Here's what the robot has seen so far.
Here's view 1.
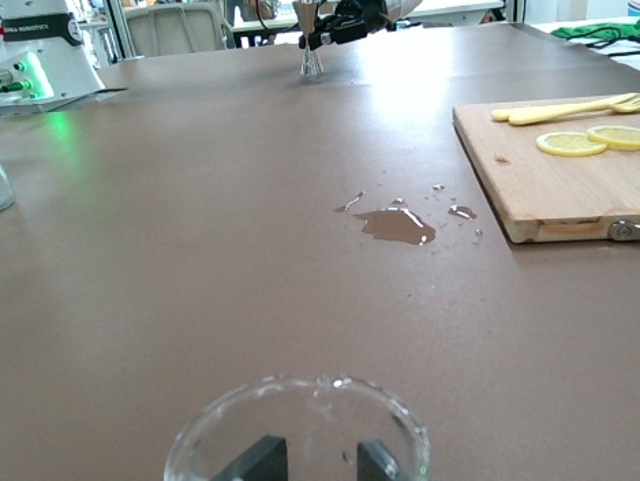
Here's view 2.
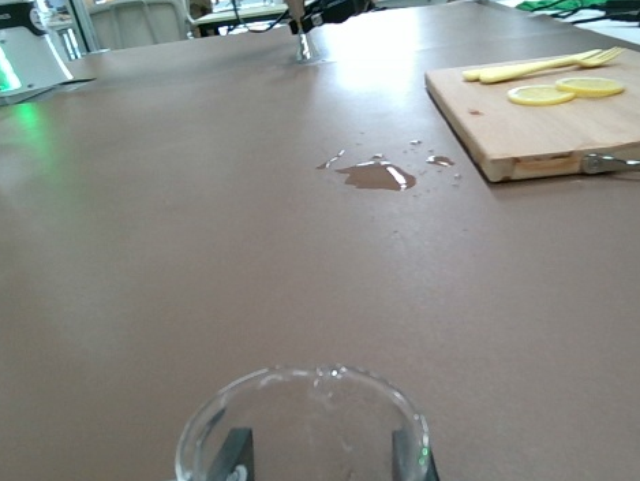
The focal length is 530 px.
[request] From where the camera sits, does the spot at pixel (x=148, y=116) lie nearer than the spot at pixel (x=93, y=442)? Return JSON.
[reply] {"result": false}
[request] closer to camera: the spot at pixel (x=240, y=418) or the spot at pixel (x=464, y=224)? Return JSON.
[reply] {"result": "spot at pixel (x=240, y=418)"}
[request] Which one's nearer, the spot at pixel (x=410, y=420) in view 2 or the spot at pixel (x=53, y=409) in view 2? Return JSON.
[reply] {"result": "spot at pixel (x=410, y=420) in view 2"}
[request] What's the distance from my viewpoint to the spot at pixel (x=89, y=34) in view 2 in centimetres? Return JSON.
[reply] {"result_cm": 169.1}
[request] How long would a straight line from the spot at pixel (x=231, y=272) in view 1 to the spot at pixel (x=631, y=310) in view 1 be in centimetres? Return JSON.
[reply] {"result_cm": 23.5}
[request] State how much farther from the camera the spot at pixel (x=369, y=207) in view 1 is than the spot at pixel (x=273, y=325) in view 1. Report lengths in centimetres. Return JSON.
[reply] {"result_cm": 13.2}
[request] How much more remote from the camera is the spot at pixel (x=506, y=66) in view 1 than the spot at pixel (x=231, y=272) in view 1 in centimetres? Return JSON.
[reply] {"result_cm": 56.7}
